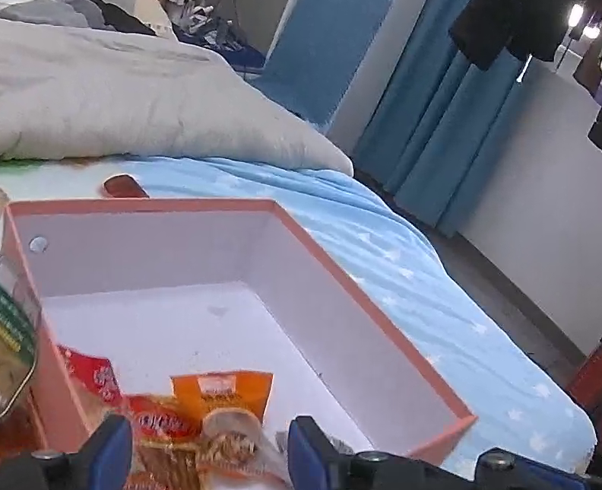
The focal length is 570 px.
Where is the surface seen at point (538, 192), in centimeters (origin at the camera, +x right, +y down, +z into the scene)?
(100.9, -23.3, 225.6)

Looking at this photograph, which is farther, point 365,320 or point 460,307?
point 460,307

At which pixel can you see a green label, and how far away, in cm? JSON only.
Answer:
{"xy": [7, 319], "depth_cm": 39.6}

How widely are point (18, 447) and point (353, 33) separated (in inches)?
65.59

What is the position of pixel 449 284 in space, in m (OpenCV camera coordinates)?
(0.255, 0.064, 0.951)

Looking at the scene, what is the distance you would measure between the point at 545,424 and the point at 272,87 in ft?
5.038

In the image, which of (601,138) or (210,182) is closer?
(210,182)

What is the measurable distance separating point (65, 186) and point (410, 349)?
49.7 cm

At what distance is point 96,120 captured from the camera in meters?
0.781

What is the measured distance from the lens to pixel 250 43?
2063mm

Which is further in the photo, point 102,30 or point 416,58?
point 416,58

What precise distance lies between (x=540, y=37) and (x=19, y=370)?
149.2 cm

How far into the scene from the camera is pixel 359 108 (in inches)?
99.14

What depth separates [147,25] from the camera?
1.531 m

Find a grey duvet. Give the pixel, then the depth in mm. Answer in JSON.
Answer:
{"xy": [30, 85], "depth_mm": 780}

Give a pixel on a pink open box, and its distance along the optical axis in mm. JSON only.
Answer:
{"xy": [372, 317], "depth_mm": 535}

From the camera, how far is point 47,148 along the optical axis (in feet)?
2.402

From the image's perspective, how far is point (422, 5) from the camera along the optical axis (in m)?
2.331

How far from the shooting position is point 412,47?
2.408m

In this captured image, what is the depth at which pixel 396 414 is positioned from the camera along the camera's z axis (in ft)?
1.680
